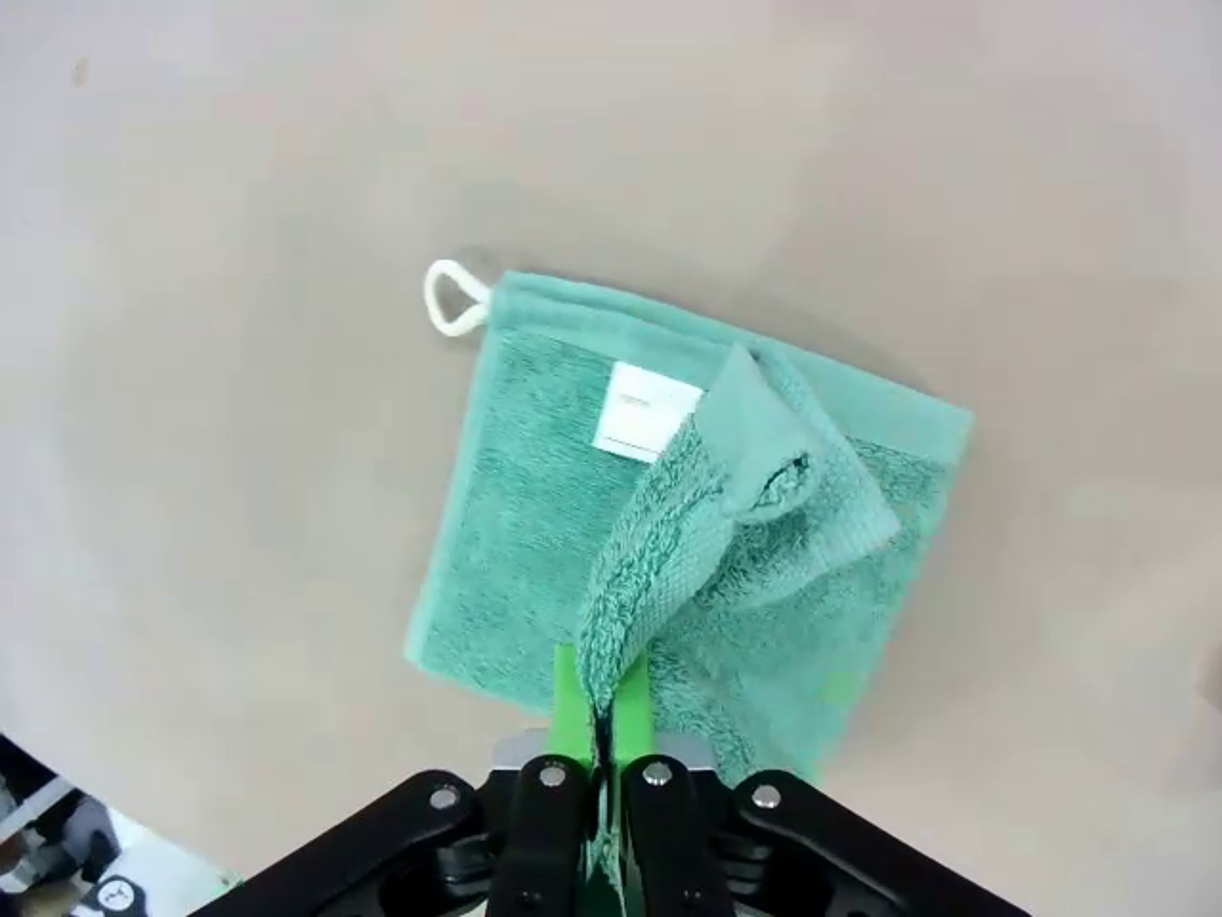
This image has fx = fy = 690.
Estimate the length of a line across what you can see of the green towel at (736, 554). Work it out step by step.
True span ≈ 18.2 cm
Endpoints: (460, 454), (896, 612)
Span in the image = sqrt((896 - 460)^2 + (612 - 454)^2) = 464 px
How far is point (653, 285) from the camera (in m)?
0.244
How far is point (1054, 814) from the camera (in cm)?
25.9
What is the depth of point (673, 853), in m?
0.080
